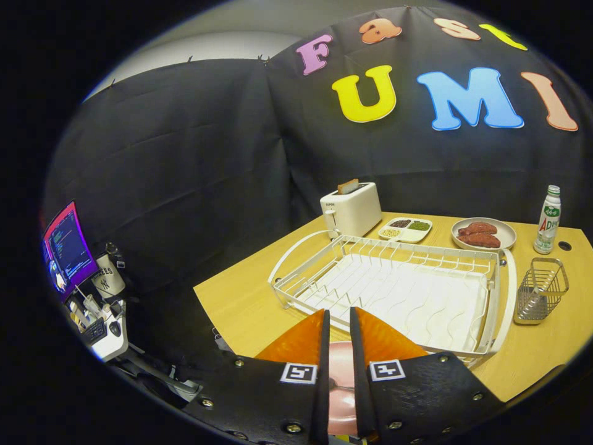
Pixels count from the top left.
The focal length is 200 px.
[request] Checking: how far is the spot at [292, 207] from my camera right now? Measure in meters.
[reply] About 1.255 meters
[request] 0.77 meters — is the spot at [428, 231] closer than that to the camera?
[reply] Yes
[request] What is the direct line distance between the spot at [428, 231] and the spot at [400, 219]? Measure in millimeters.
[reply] About 156 millimeters
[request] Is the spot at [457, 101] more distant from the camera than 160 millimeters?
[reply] Yes
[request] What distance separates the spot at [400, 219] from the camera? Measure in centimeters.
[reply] About 66.3 centimeters
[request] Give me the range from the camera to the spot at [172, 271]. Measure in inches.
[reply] About 34.6 inches
